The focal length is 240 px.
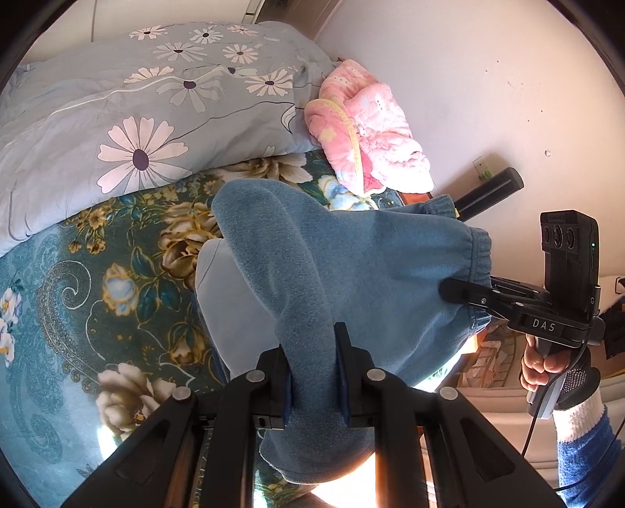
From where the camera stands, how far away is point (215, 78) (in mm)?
422

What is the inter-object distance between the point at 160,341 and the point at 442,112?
6.407 feet

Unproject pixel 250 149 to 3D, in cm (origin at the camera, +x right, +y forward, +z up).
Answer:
(-12.5, 43.6, 24.2)

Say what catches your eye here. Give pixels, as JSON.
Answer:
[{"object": "white wall", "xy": [488, 98]}, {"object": "blue fleece garment", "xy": [352, 266]}]

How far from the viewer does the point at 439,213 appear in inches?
7.23

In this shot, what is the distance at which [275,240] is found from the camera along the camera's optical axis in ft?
0.332

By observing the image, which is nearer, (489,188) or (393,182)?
(393,182)

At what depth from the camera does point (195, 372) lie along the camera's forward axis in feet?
1.028

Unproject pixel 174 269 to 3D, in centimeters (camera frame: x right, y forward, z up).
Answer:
(-22.6, 35.1, -0.3)

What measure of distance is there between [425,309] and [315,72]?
74.0 centimetres

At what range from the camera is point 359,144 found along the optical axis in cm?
50.3

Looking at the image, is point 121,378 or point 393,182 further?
point 393,182

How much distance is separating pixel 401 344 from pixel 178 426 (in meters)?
0.141

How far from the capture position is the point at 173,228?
0.369 meters

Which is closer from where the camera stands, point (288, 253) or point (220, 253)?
point (288, 253)

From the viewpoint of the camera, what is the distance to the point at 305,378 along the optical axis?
8.8cm

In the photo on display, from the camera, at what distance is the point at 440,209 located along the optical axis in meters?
0.185

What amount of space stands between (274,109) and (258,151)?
0.365 ft
